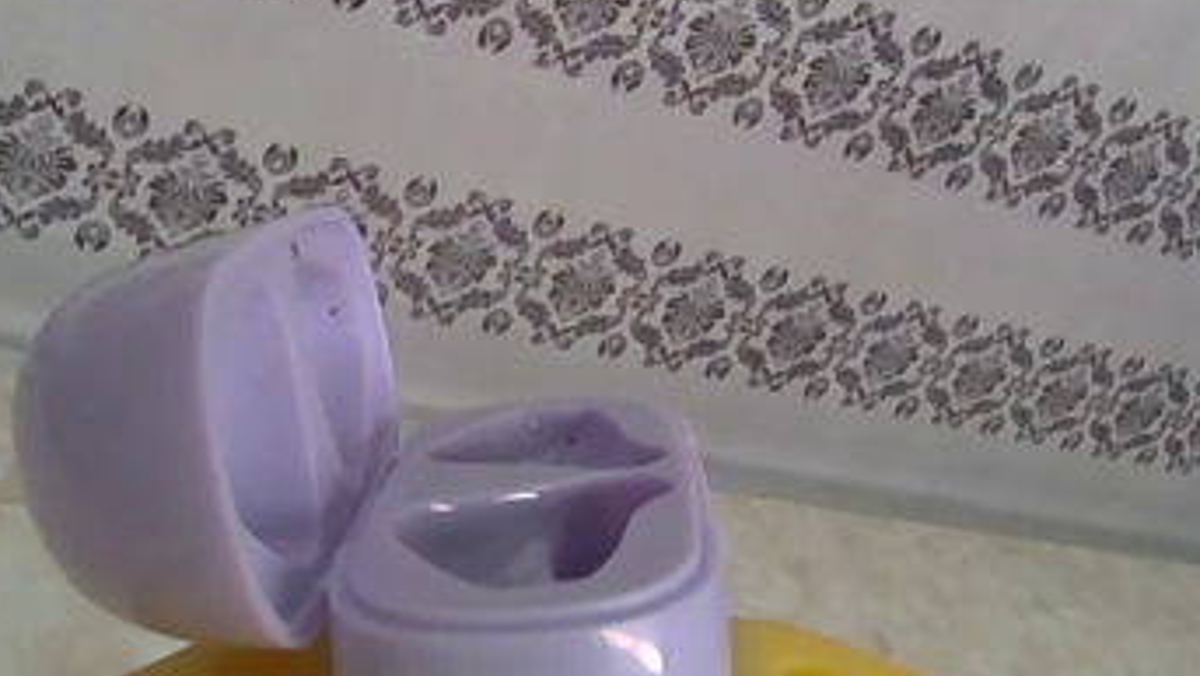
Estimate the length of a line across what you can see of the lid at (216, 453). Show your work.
Real size ≈ 2.1 cm
Edges: (167, 254), (263, 642)
Apparent size = √((263 − 167)² + (642 − 254)²) = 400 px
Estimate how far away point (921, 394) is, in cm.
71.5
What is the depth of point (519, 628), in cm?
6.2
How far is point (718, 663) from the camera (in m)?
0.067
